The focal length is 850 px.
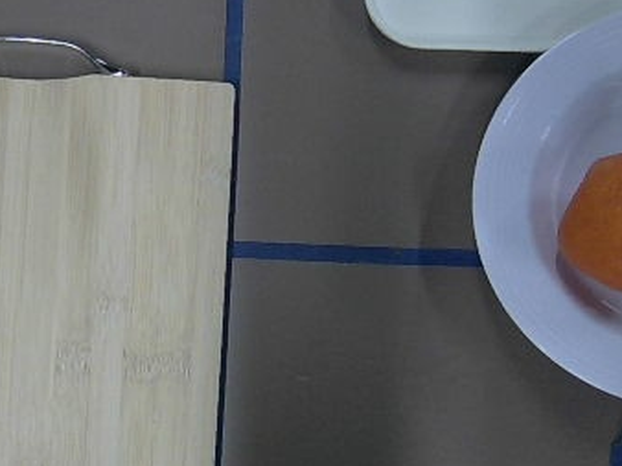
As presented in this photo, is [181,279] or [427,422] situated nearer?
[181,279]

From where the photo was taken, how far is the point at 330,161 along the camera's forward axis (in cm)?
50.1

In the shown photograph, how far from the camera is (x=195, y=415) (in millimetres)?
482

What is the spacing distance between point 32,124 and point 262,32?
0.141 meters

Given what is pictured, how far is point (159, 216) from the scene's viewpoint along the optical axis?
475mm

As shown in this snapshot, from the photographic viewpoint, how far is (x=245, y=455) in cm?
49.8

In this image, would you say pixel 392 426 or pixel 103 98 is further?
pixel 392 426

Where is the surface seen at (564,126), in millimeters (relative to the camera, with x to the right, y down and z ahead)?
(139, -59, 489)

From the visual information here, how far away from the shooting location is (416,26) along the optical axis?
502 millimetres

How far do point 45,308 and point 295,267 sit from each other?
145mm

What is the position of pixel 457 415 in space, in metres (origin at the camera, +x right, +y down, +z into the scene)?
(0.086, 0.108, 0.514)

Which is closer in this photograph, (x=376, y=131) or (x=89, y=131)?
(x=89, y=131)

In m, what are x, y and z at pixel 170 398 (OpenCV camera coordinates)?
(-0.080, 0.094, 0.480)

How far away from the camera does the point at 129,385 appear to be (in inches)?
18.75

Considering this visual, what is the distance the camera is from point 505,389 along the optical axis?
20.39 inches

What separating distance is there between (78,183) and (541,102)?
261 millimetres

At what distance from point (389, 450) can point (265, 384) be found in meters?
0.083

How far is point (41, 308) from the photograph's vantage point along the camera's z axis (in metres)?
0.468

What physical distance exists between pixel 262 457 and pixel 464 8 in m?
0.287

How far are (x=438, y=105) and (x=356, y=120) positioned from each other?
0.050 metres

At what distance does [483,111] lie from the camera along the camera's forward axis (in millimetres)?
514
